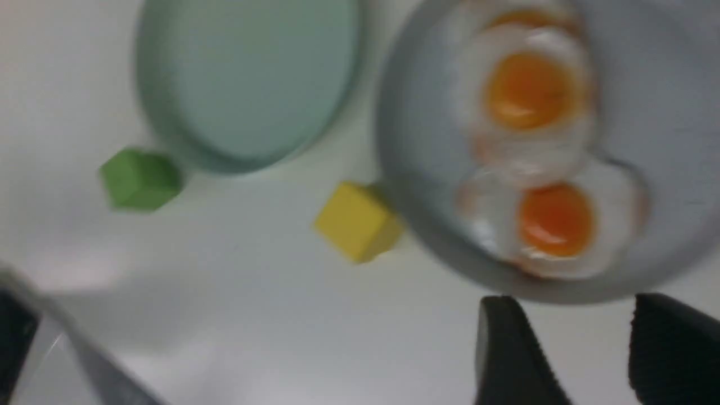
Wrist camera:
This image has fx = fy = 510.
pixel (x=383, y=185) camera distance - 289 millimeters
pixel (x=259, y=50) camera distance - 358 millimeters
pixel (x=38, y=352) camera distance - 424 millimeters
pixel (x=557, y=343) camera distance - 263 millimeters
pixel (x=615, y=90) camera distance - 257 millimeters
pixel (x=74, y=138) camera distance - 442 millimeters
pixel (x=91, y=282) depth estimate - 423 millimeters
